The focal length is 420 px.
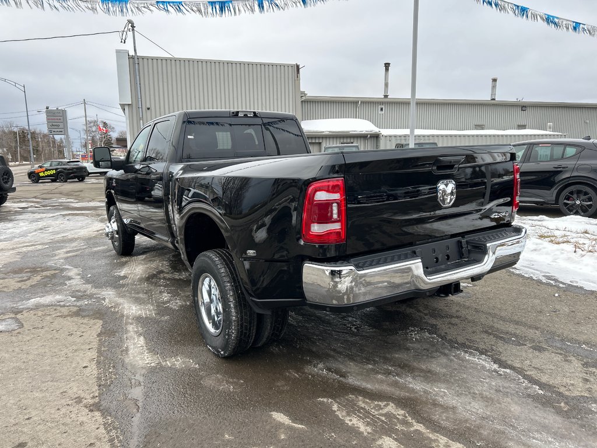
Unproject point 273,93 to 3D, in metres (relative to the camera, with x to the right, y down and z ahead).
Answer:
(-1.25, -6.47, 20.95)

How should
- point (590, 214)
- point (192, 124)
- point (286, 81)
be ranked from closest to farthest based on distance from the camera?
point (192, 124)
point (590, 214)
point (286, 81)

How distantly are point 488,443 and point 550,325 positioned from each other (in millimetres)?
1892

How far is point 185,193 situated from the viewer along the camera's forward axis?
3.37m

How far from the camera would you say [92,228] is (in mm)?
8938

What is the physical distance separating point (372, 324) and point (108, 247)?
5.10m

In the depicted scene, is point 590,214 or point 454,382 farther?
point 590,214

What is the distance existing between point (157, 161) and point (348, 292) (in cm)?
298

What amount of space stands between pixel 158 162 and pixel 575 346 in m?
4.02

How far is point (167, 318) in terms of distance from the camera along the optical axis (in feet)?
12.5

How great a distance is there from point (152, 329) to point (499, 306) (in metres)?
3.17

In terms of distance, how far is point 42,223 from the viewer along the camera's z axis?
387 inches

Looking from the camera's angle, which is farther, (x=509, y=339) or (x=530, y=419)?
(x=509, y=339)

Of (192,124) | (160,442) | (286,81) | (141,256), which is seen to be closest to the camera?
(160,442)

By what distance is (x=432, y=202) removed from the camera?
262 centimetres

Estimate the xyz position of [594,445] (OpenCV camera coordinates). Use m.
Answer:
(1.46, 1.09, 2.08)

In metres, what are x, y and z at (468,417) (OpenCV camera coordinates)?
(0.93, 1.05, 2.31)

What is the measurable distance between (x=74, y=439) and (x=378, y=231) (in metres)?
1.96

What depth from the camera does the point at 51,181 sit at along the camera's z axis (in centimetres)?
2761

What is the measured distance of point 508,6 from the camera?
809 centimetres

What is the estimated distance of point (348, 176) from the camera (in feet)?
7.44

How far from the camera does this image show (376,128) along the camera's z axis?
2502 centimetres

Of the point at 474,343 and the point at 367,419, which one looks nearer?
the point at 367,419
